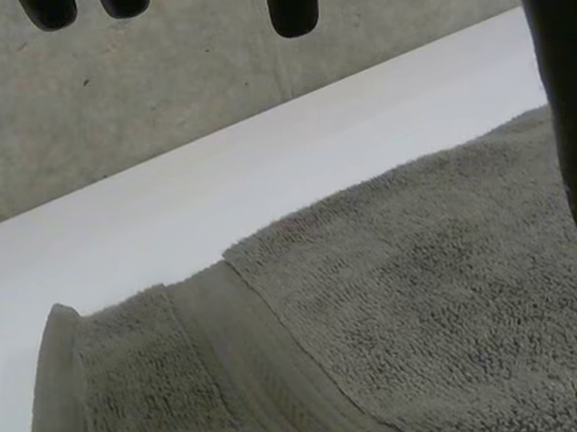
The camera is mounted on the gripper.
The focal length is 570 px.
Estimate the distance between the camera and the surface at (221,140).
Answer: The depth is 23.8 in.
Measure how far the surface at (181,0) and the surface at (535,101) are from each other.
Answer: They're about 14.4 in apart.
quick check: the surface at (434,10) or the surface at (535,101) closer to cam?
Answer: The closer one is the surface at (535,101).
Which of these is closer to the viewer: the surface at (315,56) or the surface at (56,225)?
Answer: The surface at (56,225).
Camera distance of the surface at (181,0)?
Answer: The surface at (181,0) sits about 22.7 in away.
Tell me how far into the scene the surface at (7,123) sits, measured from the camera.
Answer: I'd say 21.4 in.
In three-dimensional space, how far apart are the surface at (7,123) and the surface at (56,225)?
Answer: It's about 4.6 in.
